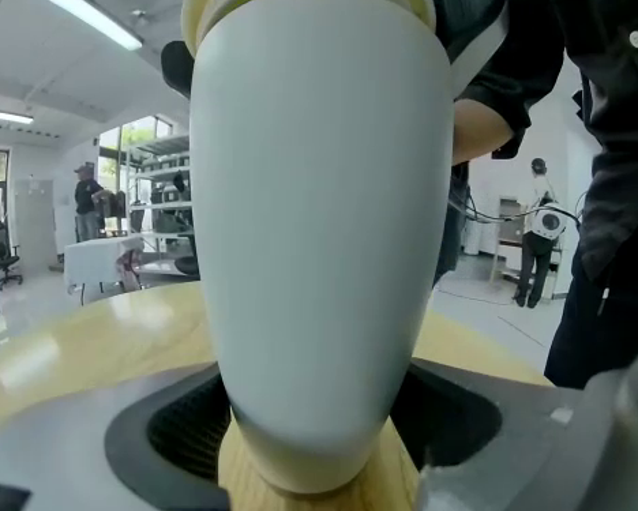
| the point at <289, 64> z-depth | 2.3 in. |
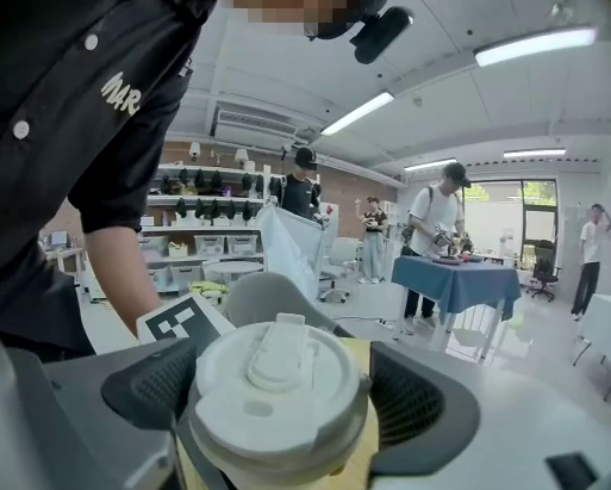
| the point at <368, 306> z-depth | 93.1 in. |
